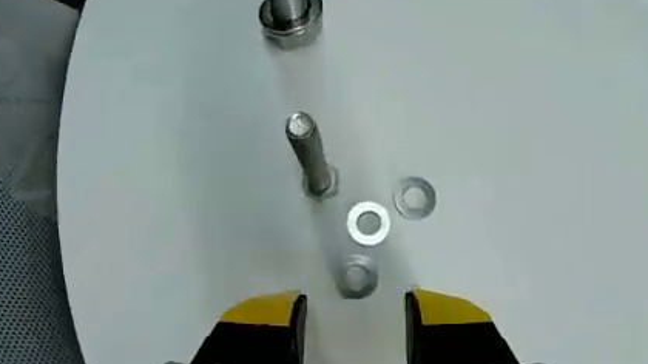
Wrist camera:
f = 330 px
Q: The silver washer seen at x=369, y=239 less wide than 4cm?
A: yes
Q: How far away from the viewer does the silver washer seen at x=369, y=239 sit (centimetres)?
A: 14.3
